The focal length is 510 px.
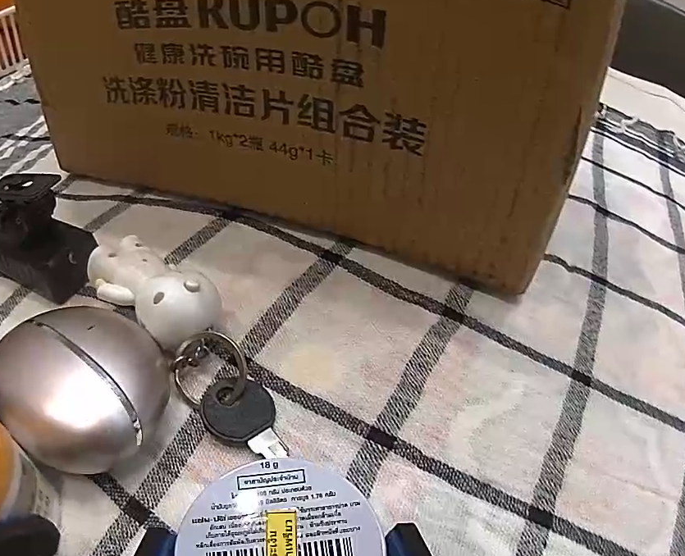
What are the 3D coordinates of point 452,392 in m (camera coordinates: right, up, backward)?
(0.035, -0.035, -0.154)

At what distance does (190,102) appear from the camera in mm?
180

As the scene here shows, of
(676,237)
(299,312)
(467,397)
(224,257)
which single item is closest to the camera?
(467,397)

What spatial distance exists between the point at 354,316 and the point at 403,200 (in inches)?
1.73

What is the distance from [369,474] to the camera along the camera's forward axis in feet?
0.432

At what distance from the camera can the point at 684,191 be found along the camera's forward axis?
28.6 centimetres

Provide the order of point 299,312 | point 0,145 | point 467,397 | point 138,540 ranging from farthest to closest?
point 0,145, point 299,312, point 467,397, point 138,540

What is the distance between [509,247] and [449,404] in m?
0.058

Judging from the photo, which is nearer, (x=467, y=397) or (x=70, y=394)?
(x=70, y=394)

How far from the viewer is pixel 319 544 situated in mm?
97

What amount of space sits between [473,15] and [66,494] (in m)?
0.177

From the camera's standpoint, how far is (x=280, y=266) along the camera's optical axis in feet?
0.627

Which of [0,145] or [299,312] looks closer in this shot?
[299,312]

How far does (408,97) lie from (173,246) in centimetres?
11.0

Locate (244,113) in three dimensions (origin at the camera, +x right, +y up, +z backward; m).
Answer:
(-0.033, 0.061, -0.175)

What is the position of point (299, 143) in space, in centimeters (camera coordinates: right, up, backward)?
(-1.4, 4.8, -17.5)

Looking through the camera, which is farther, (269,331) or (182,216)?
(182,216)

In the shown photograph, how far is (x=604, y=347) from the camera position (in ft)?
0.570

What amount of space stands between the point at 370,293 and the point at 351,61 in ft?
0.268

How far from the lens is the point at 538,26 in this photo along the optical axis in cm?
11.7

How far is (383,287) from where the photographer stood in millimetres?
185

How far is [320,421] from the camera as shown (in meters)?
0.143

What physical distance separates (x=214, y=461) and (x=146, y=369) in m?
0.032
